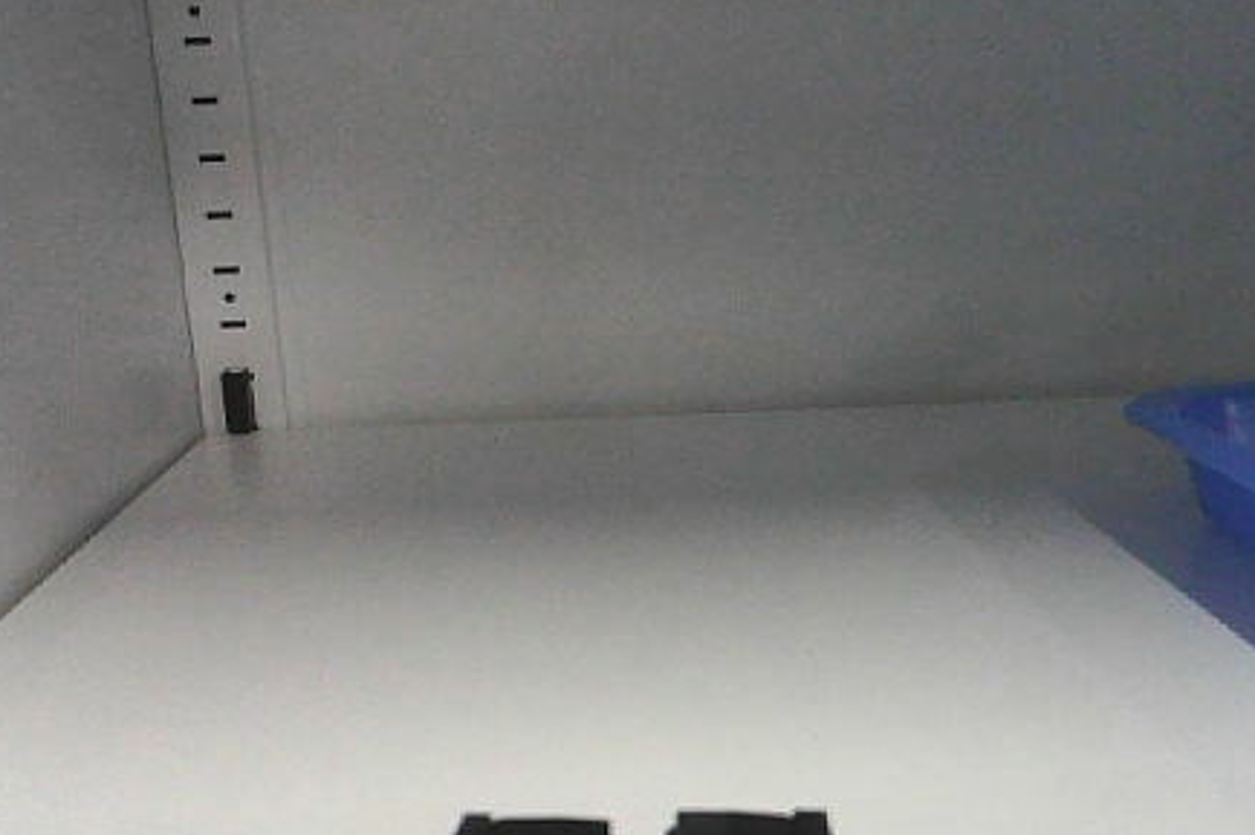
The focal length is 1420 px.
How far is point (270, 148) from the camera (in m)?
0.527
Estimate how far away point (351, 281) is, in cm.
54.1
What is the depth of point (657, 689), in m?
0.303
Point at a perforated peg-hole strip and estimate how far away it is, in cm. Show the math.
Location: (215, 180)
Opposite edges: (172, 178), (255, 168)
Size in pixels = √((255 − 172)² + (178 − 168)²) = 84 px
Real size ≈ 3.0 cm
Distance = focal length × real size ÷ size in pixels = 1420 × 3.0 ÷ 84 = 50.7 cm
